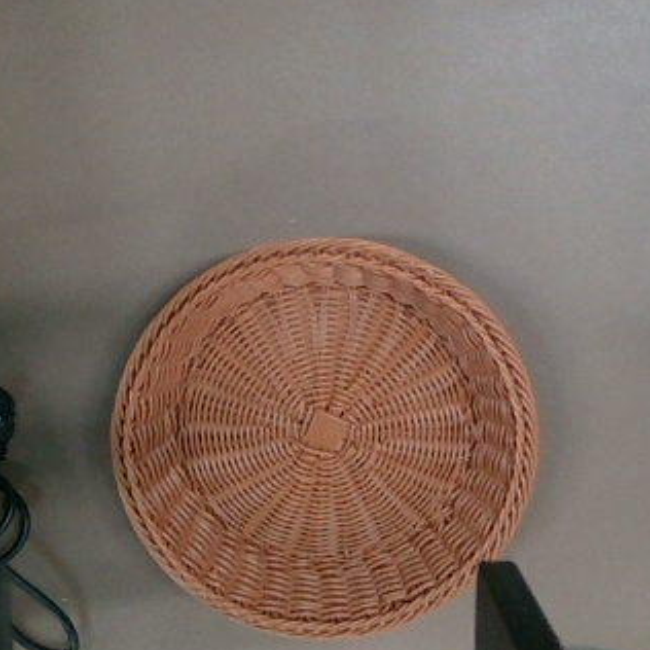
The physical width of the wicker basket comes out to 0.287 meters.
From the viewpoint of this photo, the wicker basket is 0.583 meters away.
